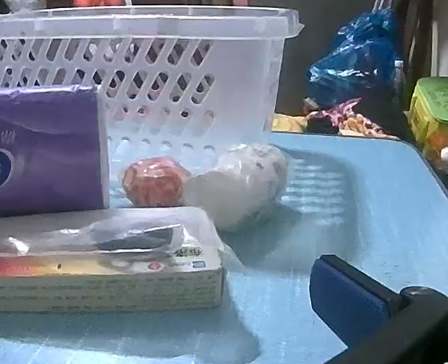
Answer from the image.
Give me the depth of the point at x=300, y=235. In centimeters, please. Leave out the unit.
Answer:
32
How much distance separates the camera from the red-orange ball at pixel x=153, y=182? In centimeters, please. Leave out the unit.
Answer:
33
Please report the distance between the lens and the point at x=205, y=154. In centimeters, please. Leave out the unit.
Answer:
37
